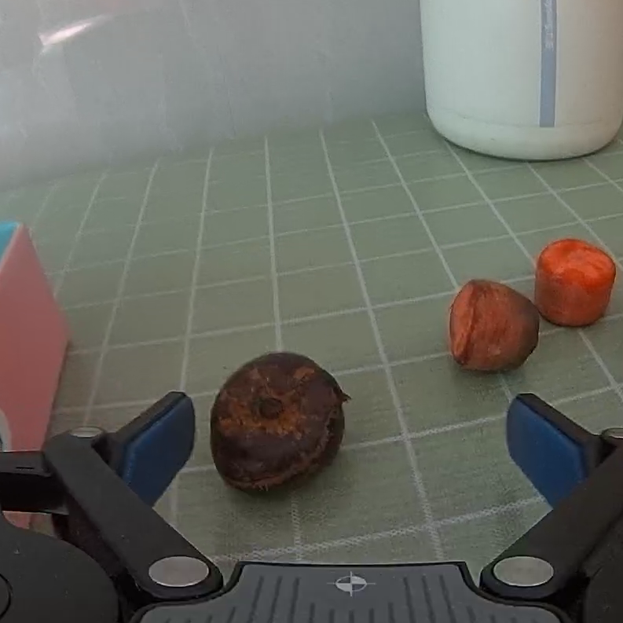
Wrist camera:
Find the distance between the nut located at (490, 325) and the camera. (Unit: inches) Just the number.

7.1

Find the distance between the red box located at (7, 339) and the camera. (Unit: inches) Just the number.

6.6

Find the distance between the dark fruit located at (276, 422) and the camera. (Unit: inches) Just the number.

6.3

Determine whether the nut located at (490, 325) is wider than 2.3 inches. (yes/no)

no

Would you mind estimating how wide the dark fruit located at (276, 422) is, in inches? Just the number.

1.5

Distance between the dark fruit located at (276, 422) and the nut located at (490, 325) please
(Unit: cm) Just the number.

7.3

